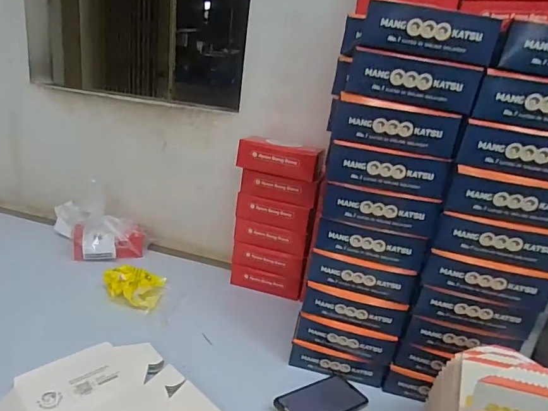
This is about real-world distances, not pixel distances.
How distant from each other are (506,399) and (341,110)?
435 mm

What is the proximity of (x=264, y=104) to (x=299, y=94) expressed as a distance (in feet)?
0.289

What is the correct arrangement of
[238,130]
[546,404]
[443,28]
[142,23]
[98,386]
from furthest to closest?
[142,23] → [238,130] → [98,386] → [443,28] → [546,404]

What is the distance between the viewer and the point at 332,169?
71.3 cm

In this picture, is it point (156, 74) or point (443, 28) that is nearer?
point (443, 28)

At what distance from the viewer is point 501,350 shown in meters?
0.615

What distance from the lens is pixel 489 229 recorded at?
0.671 metres

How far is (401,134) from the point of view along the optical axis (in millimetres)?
673

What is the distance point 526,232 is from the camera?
65.9cm

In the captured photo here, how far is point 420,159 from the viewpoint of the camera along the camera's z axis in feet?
2.229

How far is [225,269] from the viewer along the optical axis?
120.4 centimetres

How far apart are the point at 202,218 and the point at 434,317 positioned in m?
0.680

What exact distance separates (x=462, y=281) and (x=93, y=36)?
2612 millimetres

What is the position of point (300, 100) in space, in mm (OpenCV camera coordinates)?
(60, -253, 1076)

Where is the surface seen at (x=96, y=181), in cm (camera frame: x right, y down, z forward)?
(-47.0, -6.3, 112.2)

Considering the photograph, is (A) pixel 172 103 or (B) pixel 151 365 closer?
(B) pixel 151 365

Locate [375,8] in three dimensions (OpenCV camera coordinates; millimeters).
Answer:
(141, -277, 647)

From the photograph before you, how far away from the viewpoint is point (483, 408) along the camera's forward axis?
0.521m

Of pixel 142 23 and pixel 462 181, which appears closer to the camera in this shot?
pixel 462 181

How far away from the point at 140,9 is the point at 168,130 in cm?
182.5

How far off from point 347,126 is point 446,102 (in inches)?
5.48

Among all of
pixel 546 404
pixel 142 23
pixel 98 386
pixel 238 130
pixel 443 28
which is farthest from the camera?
pixel 142 23

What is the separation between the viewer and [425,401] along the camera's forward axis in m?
0.777
